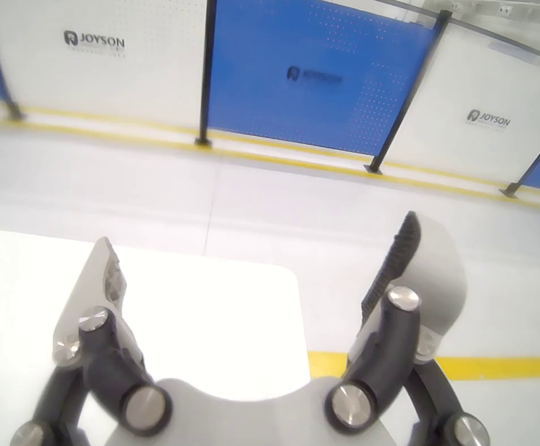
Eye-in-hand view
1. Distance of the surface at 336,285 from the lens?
Roughly 130.5 cm
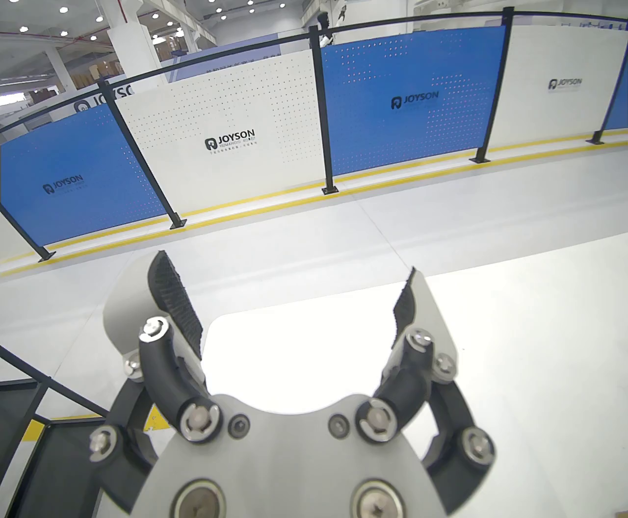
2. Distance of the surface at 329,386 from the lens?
Roughly 34.4 cm
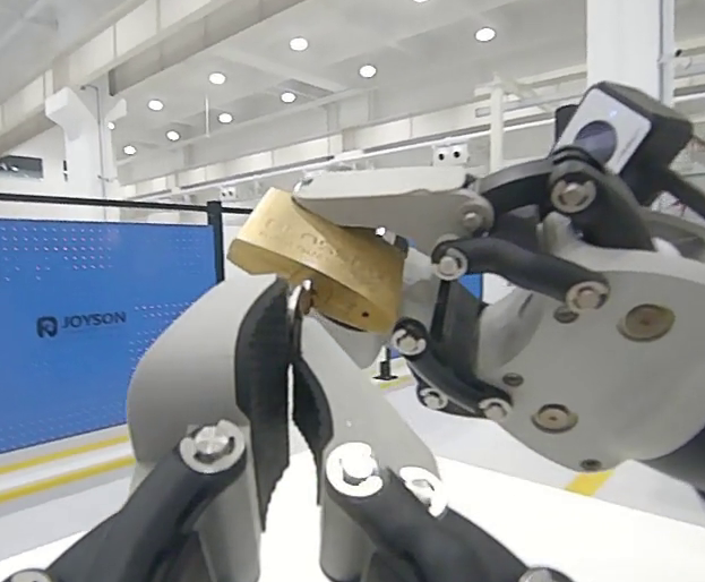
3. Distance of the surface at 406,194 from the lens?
Roughly 14.5 cm
